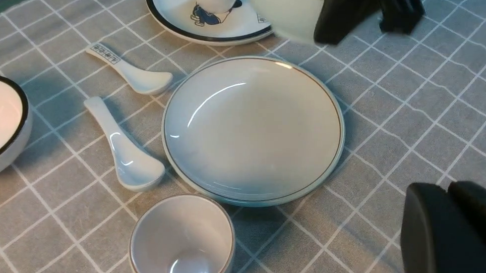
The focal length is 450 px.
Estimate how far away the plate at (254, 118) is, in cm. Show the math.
Actual size ~ 17.9 cm
Edges: (163, 131), (343, 131)
Size in pixels = 343 - 163 = 180 px
Distance = focal length * actual size / size in pixels = 450 * 17.9 / 180 = 44.7 cm
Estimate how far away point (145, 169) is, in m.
0.43
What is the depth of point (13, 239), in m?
0.39
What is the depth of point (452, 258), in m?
0.08
